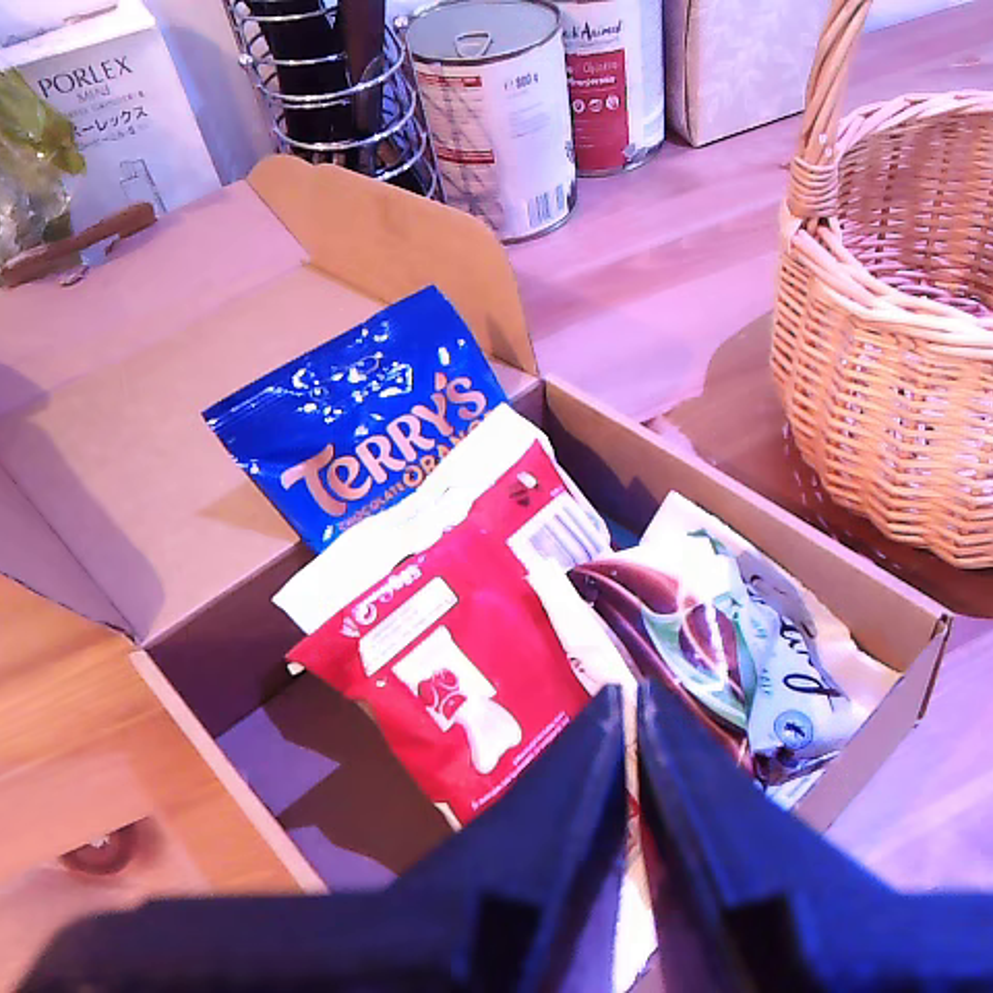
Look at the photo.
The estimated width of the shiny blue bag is 6.5 cm.
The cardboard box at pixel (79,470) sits 40.9 cm from the camera.
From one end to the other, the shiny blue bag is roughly 10.2 cm.
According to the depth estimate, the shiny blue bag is 35.6 cm from the camera.
